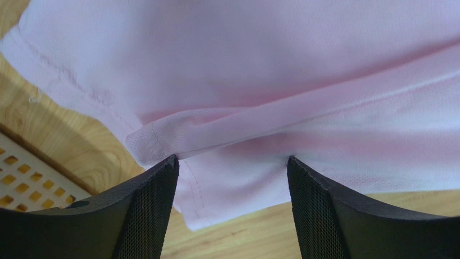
What's the left-right separation from the fingertips to the pink cloth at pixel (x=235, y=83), in cm? Return JSON. Positive means left.
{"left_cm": -0.2}
Relative to my gripper, is the white plastic basket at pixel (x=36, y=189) on the left or the right? Return JSON.
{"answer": "left"}
Report the distance the pink cloth lies ahead of the fingertips along the gripper's heading. In cm, please. Return JSON.
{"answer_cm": 2.3}
i need the depth for the white plastic basket
In cm, please. Return JSON.
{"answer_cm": 18.0}
